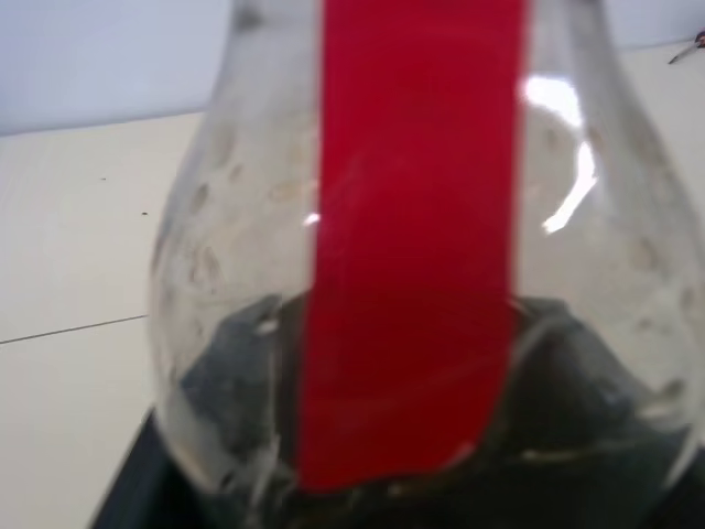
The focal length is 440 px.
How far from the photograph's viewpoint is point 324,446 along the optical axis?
70 mm

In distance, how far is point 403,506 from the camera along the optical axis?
0.058 m

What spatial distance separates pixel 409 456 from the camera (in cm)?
7.0

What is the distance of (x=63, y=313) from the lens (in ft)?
0.859

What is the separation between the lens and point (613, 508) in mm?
68

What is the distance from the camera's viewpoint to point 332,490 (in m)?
0.058

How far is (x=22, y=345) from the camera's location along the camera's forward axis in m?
0.251

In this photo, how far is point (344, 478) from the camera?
60mm

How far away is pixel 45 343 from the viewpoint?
0.829ft
